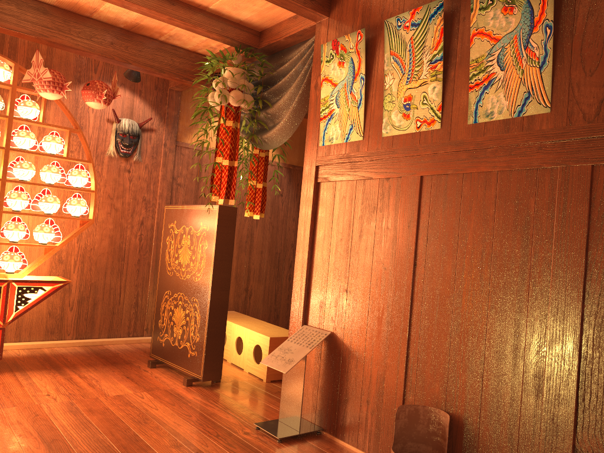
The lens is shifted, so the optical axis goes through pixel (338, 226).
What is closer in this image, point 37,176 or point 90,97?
point 90,97

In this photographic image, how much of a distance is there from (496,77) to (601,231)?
777mm

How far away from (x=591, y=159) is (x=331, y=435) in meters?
1.92

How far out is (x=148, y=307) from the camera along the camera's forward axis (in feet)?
16.1

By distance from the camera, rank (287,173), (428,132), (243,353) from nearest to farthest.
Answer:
(428,132)
(243,353)
(287,173)

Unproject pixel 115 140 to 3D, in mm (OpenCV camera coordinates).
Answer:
(-1998, -774, 4669)

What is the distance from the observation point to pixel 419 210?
250 centimetres

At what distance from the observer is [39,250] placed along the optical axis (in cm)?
433

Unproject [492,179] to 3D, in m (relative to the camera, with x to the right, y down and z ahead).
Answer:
(0.65, -0.20, 2.21)

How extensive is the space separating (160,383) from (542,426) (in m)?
2.58

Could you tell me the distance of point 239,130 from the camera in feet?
12.4

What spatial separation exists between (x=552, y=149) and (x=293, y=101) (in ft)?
6.46

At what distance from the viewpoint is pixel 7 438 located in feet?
8.07

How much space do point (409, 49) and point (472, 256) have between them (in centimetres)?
107

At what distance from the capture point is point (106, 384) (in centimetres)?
344

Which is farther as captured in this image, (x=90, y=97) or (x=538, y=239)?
(x=90, y=97)

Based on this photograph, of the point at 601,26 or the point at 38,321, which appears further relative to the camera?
the point at 38,321

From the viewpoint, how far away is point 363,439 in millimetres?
2644

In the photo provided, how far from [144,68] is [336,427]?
3016 mm

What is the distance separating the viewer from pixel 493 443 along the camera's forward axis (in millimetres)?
2089

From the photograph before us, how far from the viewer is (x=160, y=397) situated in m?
3.26

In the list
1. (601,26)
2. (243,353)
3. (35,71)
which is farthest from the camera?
(243,353)

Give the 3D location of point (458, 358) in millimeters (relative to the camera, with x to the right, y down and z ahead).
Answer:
(517, 570, 2255)
